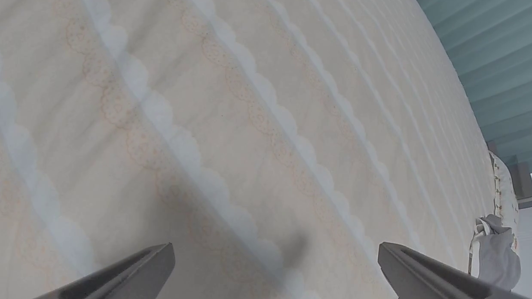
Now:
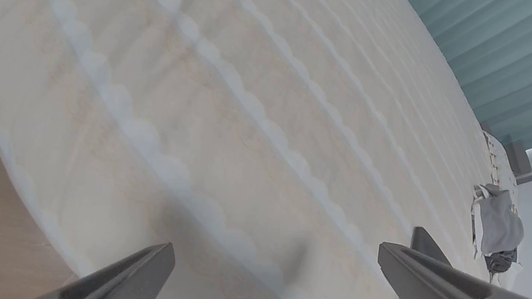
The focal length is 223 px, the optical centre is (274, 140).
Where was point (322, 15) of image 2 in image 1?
[323, 38]
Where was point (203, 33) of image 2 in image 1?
[151, 83]
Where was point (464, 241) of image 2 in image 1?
hidden
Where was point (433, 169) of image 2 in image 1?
[435, 216]
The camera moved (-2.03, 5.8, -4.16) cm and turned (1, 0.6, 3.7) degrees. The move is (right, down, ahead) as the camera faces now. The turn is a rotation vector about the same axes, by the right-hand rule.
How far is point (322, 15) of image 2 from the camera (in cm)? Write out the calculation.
Match in image 1: (323, 38)
Lens distortion: too large to triangulate
Depth by eye ≈ 27.5 cm
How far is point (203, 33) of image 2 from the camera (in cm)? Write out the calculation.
Match in image 1: (151, 83)
Lens distortion: too large to triangulate
Depth by eye ≈ 16.2 cm
